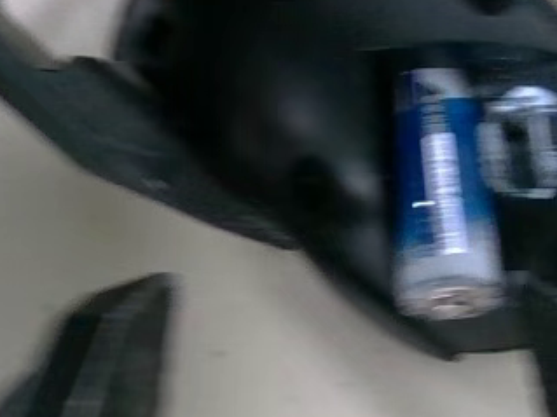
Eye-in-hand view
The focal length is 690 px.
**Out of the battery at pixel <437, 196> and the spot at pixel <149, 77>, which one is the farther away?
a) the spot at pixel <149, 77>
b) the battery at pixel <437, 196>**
a)

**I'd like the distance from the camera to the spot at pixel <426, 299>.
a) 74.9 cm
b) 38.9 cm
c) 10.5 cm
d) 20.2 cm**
c)

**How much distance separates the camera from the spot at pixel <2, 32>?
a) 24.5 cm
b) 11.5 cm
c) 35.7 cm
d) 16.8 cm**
b)

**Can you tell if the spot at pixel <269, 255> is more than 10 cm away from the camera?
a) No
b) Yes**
b)

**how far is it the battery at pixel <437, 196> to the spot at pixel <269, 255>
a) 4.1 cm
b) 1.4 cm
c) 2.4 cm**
a)

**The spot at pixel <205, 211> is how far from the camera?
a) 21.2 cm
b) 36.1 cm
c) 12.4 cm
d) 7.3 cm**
c)

